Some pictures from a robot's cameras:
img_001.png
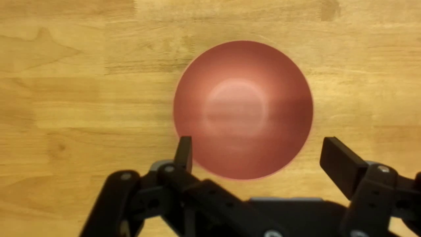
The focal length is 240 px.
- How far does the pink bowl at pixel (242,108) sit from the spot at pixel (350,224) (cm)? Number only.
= 29.7
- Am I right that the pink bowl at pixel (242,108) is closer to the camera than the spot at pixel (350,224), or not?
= no
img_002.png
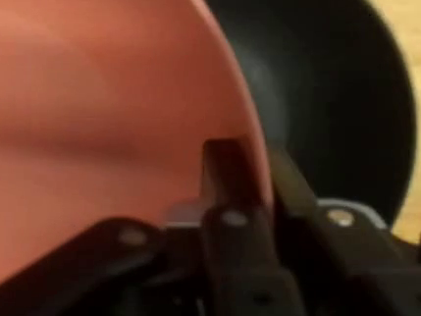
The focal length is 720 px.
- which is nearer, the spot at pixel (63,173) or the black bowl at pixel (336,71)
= spot at pixel (63,173)
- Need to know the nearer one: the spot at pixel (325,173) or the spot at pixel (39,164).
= spot at pixel (39,164)
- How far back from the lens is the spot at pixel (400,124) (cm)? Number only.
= 35.0
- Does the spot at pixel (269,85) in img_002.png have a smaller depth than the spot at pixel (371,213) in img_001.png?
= no
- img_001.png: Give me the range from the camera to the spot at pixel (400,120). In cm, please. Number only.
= 37.5
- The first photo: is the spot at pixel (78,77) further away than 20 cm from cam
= yes
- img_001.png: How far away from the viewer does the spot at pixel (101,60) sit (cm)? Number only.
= 36.3
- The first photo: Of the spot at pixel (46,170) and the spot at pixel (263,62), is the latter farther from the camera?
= no
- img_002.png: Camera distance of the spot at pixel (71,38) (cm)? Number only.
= 20.0
